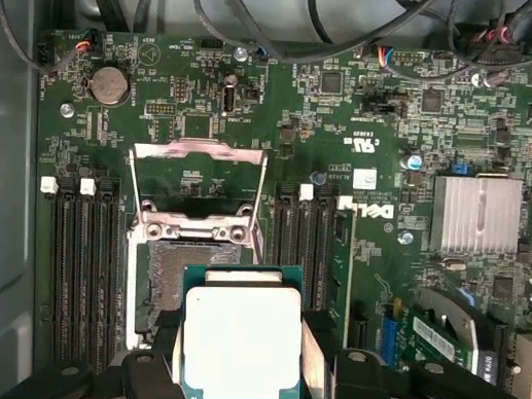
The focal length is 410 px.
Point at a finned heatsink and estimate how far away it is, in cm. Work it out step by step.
Pixel: (474, 212)
Opposite edges: (433, 216), (520, 217)
Span in the image = sqrt((520 - 433)**2 + (217 - 216)**2) = 87 px
True span ~ 4.8 cm
Distance from the camera = focal length * true span / span in the image = 410 * 4.8 / 87 = 22.6 cm
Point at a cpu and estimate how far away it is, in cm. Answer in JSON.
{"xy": [242, 339], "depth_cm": 14.3}
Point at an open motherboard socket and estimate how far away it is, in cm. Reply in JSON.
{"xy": [169, 271], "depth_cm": 23.1}
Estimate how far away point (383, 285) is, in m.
0.238
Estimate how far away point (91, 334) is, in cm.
23.4
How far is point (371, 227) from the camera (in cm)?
23.6
